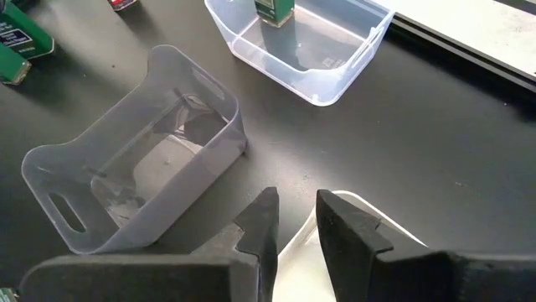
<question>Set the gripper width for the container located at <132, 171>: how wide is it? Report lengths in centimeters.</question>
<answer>14.3</answer>
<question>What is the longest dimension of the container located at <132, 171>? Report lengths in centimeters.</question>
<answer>20.1</answer>
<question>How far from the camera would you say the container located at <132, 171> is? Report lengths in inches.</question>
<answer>13.5</answer>
